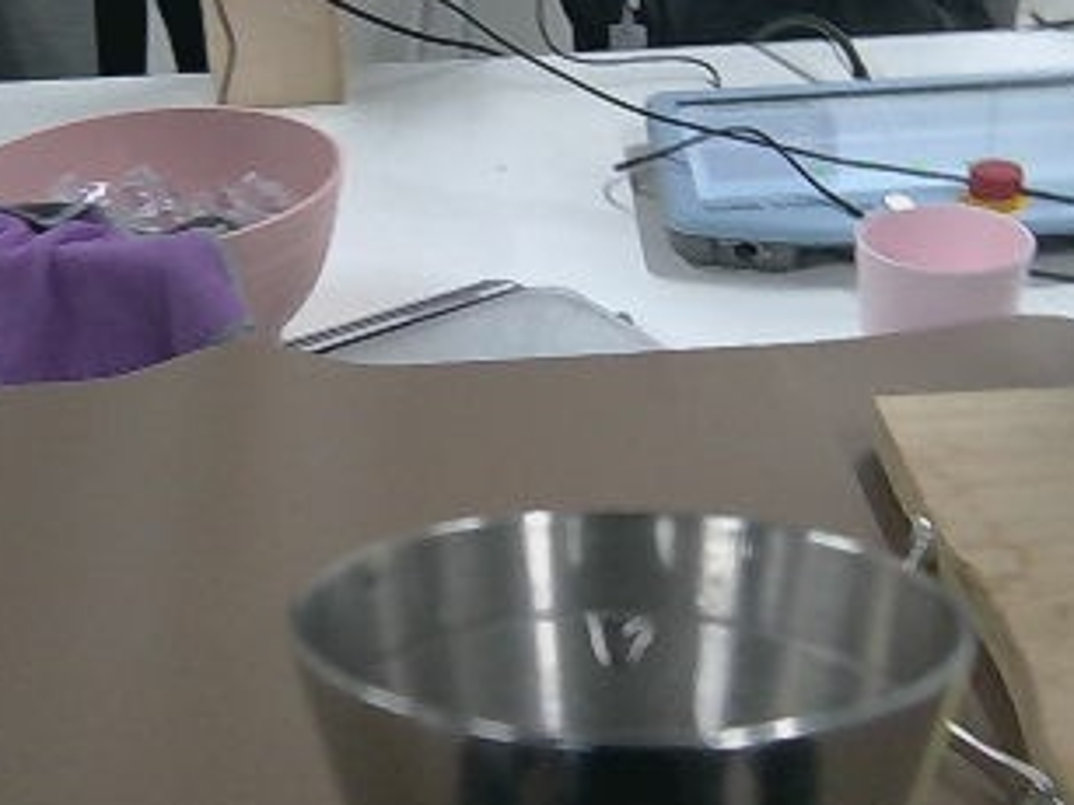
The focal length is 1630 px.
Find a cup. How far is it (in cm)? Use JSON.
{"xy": [935, 264], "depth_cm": 75.5}
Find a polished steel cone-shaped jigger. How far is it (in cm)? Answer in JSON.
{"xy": [631, 743], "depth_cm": 9.4}
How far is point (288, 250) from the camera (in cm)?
75.4
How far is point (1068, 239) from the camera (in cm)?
88.8
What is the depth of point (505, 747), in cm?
9.5
